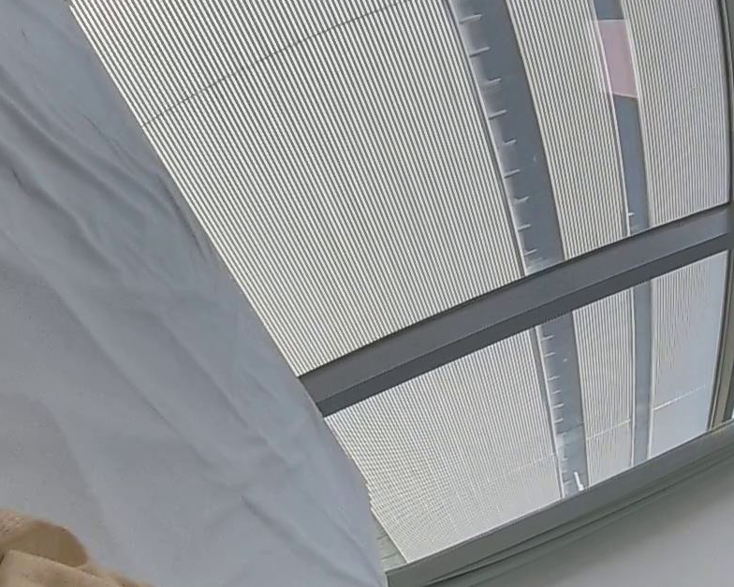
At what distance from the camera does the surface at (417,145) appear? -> roughly 131.1 centimeters
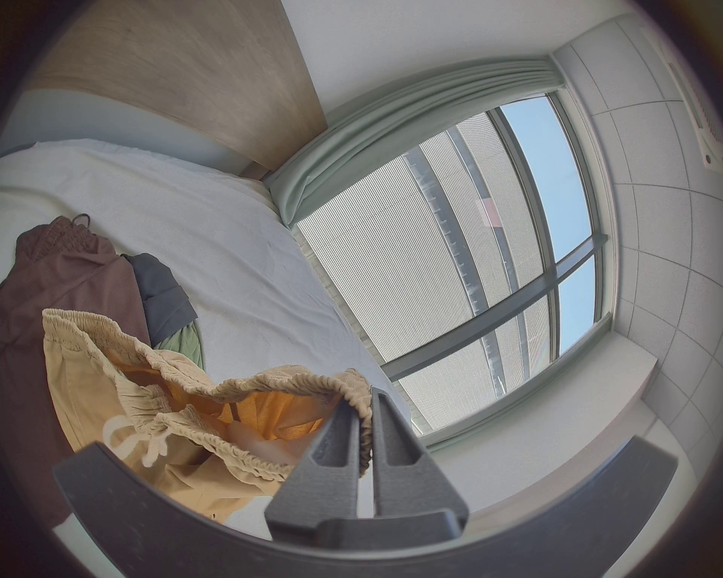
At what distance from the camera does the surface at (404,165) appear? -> roughly 103.6 centimeters
